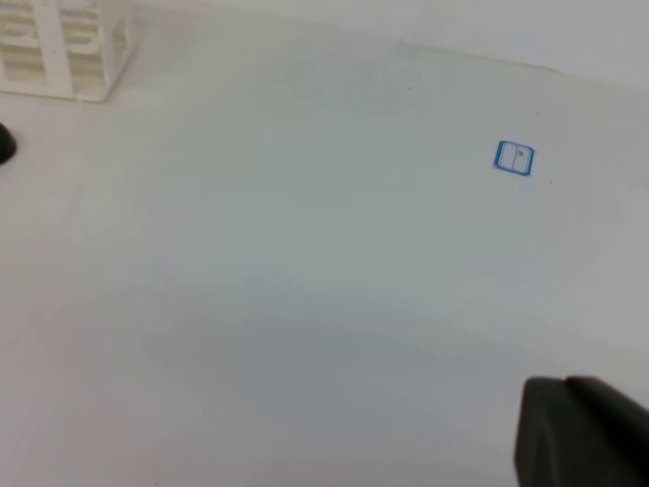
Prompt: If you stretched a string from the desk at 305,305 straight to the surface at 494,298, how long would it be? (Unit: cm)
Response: 11.0 cm.

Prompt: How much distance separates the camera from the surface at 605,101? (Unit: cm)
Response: 53.2 cm.

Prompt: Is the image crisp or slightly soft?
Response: Slightly soft

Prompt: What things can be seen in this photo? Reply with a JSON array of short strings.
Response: ["white tabletop", "off-white slotted rack", "small blue rectangular outline", "black rounded object at the left edge", "dark gripper part"]

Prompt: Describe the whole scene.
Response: A mostly empty white surface fills the view, with an off-white slotted rack partly visible in the top left corner and a black rounded object cut off at the left edge below it. A small blue rectangular outline with a line inside it sits toward the upper right. A dark shape, likely part of the gripper, pokes in at the bottom right corner.

